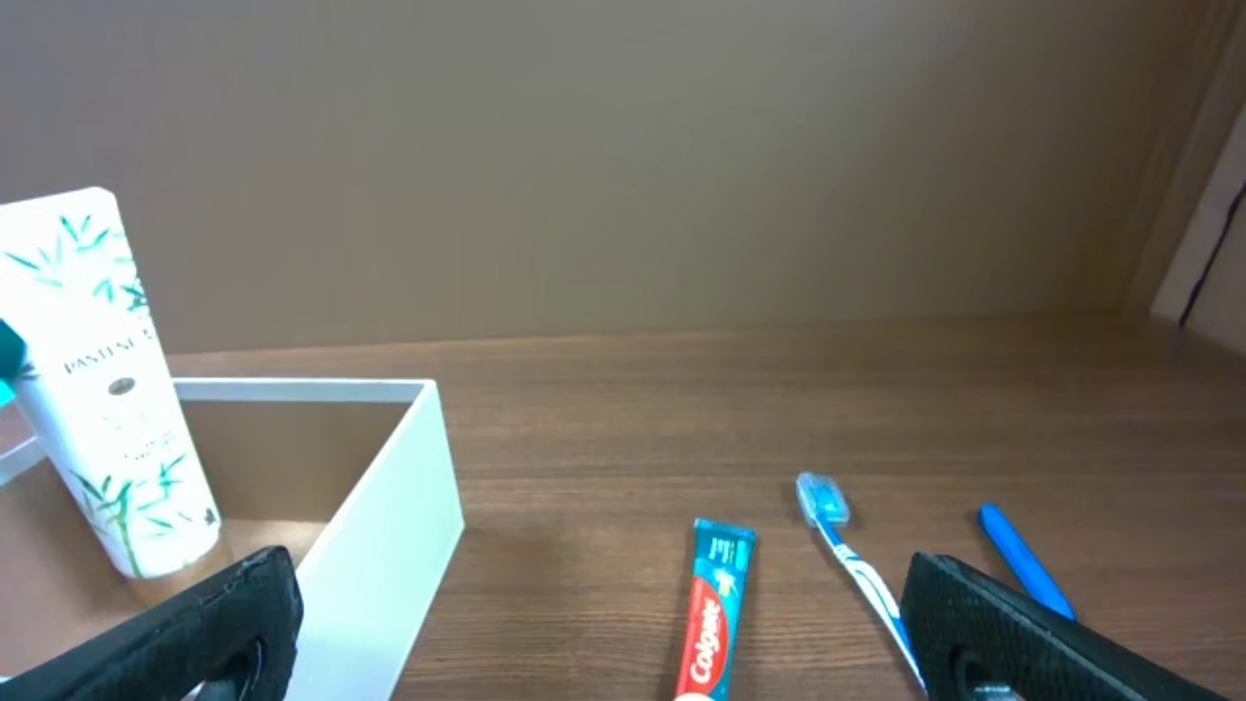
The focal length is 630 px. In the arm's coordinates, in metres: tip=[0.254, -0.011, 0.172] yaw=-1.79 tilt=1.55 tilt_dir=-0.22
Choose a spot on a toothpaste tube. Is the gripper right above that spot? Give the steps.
Toothpaste tube: at (725, 542)
Spot straight below the gripper: below the picture
Error right in the picture ≈ 0.052 m
Error up in the picture ≈ 0.198 m
Picture right, in the arm's axes = (cos(yaw), sin(yaw)) = (cos(-1.79), sin(-1.79)) = (-0.217, -0.976)
Picture up, in the arm's axes = (-sin(yaw), cos(yaw)) = (0.976, -0.217)
Move = error right * picture right + error up * picture up = 0.052 * (-0.217, -0.976) + 0.198 * (0.976, -0.217) = (0.182, -0.094) m
New position = tip + move = (0.254, -0.011) + (0.182, -0.094) = (0.436, -0.105) m
Length of the move = sqrt(0.182^2 + (-0.094)^2) = 0.205 m
Lined up (within 0.02 m)? 0.205 >= 0.02, so no
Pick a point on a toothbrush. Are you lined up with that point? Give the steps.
Toothbrush: at (824, 505)
Spot straight below the gripper: below the picture
Error right in the picture ≈ 0.115 m
Error up in the picture ≈ 0.226 m
Picture right, in the arm's axes = (cos(yaw), sin(yaw)) = (cos(-1.79), sin(-1.79)) = (-0.217, -0.976)
Picture up, in the arm's axes = (-sin(yaw), cos(yaw)) = (0.976, -0.217)
Move = error right * picture right + error up * picture up = 0.115 * (-0.217, -0.976) + 0.226 * (0.976, -0.217) = (0.196, -0.161) m
New position = tip + move = (0.254, -0.011) + (0.196, -0.161) = (0.450, -0.172) m
Length of the move = sqrt(0.196^2 + (-0.161)^2) = 0.254 m
Lined up (within 0.02 m)? 0.254 >= 0.02, so no
